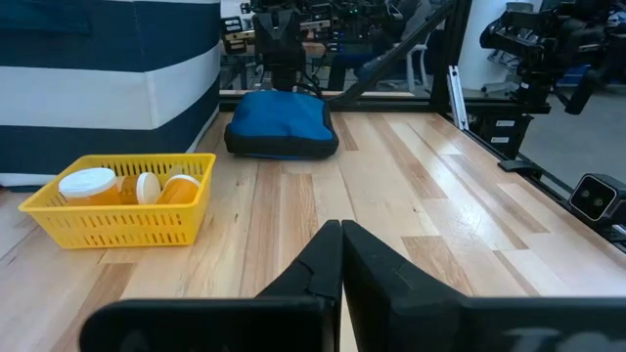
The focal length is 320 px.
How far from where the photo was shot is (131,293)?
274mm

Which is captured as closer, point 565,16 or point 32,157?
point 32,157

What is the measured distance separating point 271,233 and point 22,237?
0.861 feet

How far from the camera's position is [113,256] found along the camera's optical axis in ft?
1.026

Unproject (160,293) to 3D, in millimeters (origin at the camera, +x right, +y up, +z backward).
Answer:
(-135, -100, -275)

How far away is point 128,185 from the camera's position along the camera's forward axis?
0.338 meters

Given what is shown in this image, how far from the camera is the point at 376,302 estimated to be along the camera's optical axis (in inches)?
2.63

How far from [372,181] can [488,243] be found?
0.173 metres

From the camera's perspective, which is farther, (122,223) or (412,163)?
(412,163)

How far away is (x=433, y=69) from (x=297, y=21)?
38.0 centimetres

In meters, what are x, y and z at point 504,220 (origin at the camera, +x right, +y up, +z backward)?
(0.232, -0.051, -0.387)

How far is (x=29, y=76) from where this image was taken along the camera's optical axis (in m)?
0.332

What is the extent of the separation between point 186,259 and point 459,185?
37.5 cm

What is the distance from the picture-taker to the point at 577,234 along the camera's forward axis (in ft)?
1.206

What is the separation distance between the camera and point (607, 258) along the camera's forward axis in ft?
1.090

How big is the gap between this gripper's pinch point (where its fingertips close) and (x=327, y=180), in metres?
0.354

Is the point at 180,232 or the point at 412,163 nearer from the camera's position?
the point at 180,232

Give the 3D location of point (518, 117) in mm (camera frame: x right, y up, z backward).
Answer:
(516, 156, -797)

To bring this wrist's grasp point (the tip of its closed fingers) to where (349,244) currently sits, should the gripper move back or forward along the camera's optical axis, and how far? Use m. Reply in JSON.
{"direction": "back", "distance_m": 0.023}

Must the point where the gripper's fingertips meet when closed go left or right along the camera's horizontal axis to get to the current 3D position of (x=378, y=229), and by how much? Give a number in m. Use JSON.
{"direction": "right", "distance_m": 0.062}

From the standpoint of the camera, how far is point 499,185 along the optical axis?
46.3 centimetres

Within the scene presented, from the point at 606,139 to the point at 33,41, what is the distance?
458.1cm

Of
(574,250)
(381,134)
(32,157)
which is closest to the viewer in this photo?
(574,250)

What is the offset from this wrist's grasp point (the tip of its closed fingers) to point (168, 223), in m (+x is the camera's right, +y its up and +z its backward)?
(-0.151, -0.023, -0.193)

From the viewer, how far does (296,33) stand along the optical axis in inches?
19.97

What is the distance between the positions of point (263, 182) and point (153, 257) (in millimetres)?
179

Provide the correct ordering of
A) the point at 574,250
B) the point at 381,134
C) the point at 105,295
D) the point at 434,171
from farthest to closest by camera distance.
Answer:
the point at 381,134 > the point at 434,171 > the point at 574,250 > the point at 105,295
